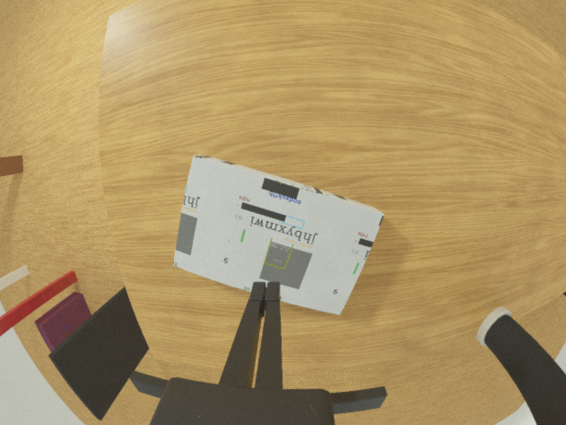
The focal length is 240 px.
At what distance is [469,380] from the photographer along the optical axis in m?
1.384

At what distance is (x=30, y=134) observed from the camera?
1.018 m

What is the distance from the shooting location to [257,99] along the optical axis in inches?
9.96

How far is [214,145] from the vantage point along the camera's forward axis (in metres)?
0.266

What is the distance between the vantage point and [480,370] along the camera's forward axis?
4.448ft

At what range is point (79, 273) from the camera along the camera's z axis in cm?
123.7

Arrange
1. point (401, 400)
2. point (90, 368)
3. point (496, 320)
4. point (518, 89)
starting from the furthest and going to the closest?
point (401, 400) → point (90, 368) → point (496, 320) → point (518, 89)

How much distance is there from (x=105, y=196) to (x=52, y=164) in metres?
1.565

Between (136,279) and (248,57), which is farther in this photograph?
(136,279)

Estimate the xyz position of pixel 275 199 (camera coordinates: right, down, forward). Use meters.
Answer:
(-0.007, -0.013, 0.240)

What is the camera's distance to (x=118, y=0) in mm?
814

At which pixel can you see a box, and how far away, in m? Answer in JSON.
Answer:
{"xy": [273, 234], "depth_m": 0.248}

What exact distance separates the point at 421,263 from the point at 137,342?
1.633m

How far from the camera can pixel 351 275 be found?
255 mm

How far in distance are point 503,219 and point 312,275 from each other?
33.3cm

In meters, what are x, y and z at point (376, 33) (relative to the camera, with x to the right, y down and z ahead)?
(0.118, -0.226, 0.226)

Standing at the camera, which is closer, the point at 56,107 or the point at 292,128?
the point at 292,128

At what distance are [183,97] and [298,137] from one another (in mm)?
152
